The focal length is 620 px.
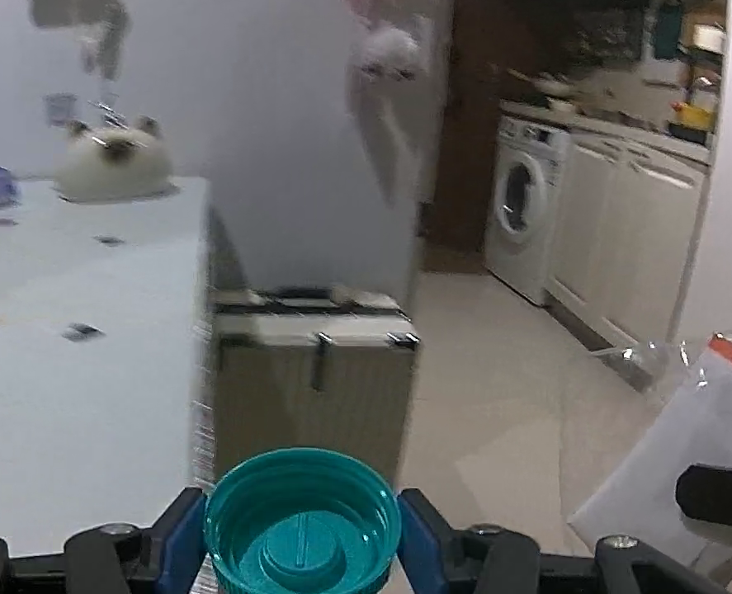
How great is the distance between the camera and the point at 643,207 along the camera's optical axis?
6.820 ft

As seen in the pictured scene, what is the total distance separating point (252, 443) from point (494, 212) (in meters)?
2.40

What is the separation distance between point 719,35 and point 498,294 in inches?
65.68

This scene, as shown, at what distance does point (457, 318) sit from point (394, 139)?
1.60m

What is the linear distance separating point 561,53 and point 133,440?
3523 mm

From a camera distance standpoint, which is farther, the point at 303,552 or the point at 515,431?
the point at 515,431

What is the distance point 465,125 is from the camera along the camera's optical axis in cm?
328.6

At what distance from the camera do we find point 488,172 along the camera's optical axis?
3.38 meters

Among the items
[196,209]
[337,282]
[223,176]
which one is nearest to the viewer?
[196,209]

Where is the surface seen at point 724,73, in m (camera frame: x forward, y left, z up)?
(1.598, -1.125, 0.717)

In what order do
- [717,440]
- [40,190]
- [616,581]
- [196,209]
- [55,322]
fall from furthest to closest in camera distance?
[40,190]
[196,209]
[55,322]
[717,440]
[616,581]

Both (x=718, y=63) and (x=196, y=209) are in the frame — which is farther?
(x=718, y=63)

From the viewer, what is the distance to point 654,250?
6.637ft

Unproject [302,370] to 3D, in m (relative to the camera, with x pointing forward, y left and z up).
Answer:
(0.990, 0.102, -0.118)

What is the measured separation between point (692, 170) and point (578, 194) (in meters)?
0.70

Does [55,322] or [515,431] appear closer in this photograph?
[55,322]

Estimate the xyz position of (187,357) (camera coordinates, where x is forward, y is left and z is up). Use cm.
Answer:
(41.6, 12.4, -4.1)

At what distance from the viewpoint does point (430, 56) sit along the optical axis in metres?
1.09

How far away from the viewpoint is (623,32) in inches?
107.38

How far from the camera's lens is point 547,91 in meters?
2.91

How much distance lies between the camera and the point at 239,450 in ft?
3.35

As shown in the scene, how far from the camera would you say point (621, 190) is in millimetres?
2194

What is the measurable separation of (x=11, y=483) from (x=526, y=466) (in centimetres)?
156.1
